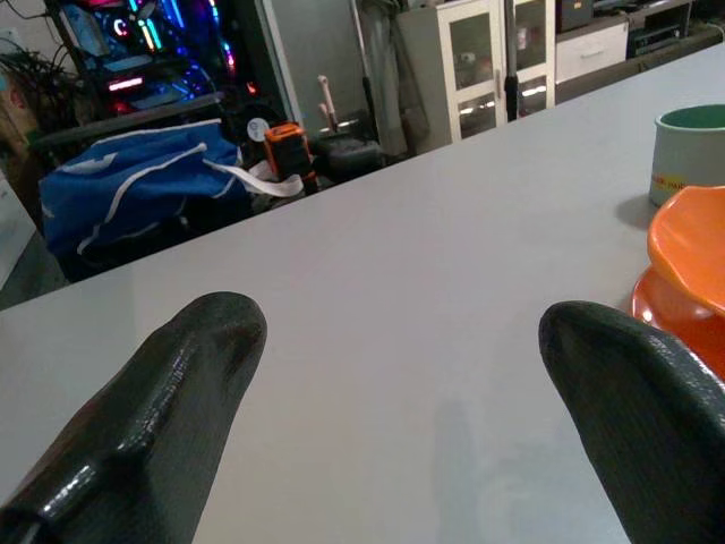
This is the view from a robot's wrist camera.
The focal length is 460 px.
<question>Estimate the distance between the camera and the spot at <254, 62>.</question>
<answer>110.1 centimetres</answer>
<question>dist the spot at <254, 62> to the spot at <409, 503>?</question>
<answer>110.3 centimetres</answer>
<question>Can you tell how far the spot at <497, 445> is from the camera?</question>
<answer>25.5 centimetres</answer>
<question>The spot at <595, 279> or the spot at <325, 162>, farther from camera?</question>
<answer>The spot at <325, 162></answer>
